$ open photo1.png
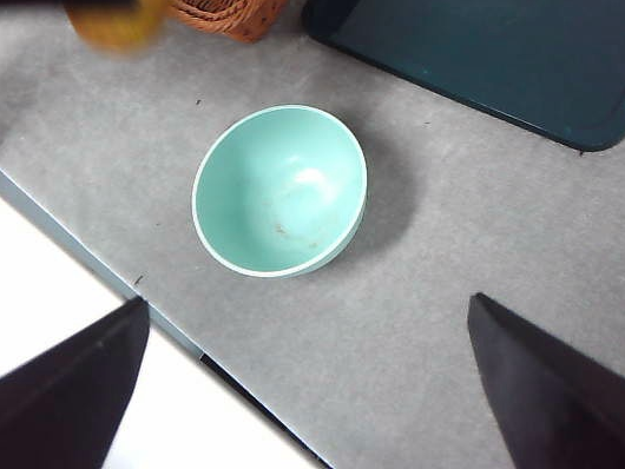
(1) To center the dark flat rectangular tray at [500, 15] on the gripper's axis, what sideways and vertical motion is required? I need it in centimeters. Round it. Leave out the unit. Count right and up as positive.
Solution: 14, 5
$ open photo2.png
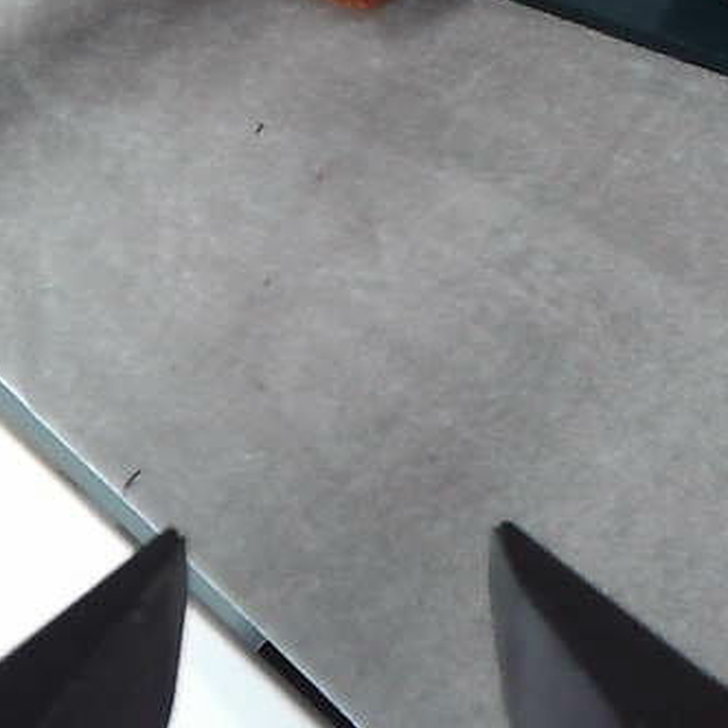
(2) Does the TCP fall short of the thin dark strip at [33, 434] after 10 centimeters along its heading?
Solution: yes
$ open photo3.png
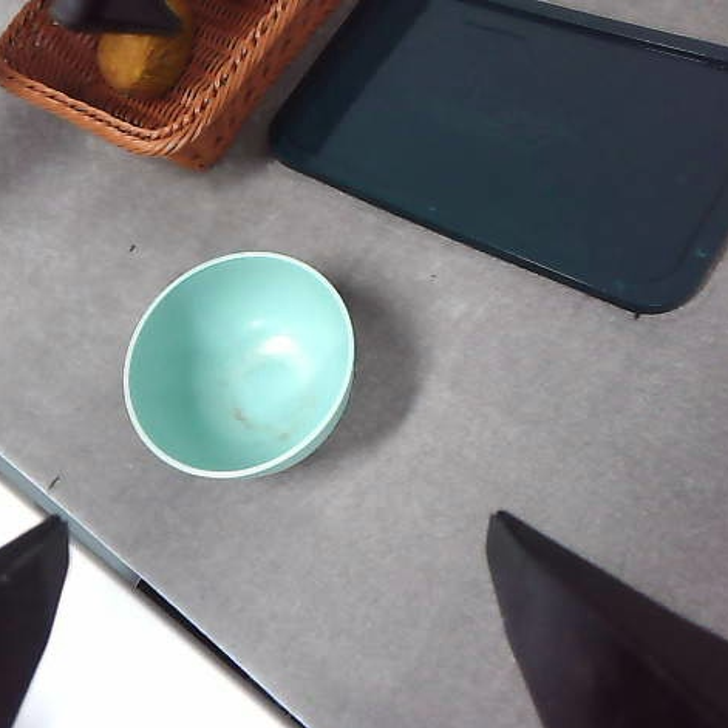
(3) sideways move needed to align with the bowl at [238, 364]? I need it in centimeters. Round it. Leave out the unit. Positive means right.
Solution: -2
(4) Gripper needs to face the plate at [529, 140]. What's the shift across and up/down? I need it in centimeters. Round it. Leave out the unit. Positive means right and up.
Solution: 14, 5
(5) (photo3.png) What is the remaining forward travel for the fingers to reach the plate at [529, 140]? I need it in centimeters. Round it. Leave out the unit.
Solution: 31
